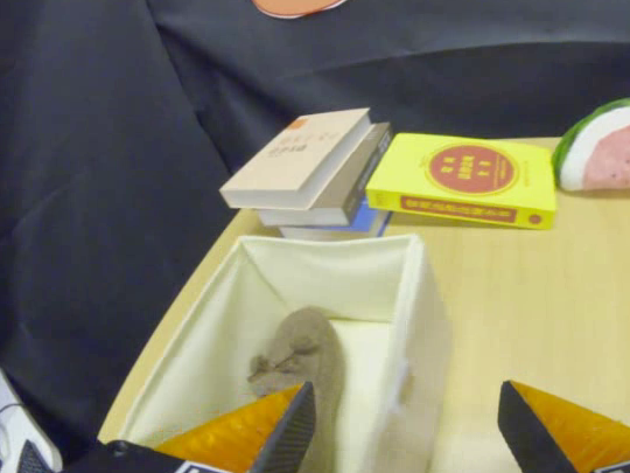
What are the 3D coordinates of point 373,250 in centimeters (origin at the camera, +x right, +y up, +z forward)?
(4.8, -1.3, 30.4)

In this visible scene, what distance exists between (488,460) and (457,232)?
0.348 meters

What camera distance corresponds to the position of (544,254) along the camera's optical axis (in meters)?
0.410

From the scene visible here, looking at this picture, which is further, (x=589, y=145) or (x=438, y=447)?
(x=589, y=145)

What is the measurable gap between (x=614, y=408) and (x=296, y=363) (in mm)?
311

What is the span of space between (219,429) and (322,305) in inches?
11.70

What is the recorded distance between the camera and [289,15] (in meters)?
0.729

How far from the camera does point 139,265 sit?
0.993 meters

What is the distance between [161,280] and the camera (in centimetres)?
105.0

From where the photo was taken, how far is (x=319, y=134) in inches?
25.28

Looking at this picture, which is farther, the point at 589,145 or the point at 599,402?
the point at 589,145

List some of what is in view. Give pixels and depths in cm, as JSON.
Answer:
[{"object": "open storage box", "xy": [406, 347], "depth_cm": 23.3}]

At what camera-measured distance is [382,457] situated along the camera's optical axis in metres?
0.184

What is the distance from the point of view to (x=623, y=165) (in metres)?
0.382

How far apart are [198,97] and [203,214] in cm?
38.0

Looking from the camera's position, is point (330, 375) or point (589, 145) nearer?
point (330, 375)

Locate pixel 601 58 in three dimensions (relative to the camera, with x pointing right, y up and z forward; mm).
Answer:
(548, 423, 511)

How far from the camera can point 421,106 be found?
2.514 feet
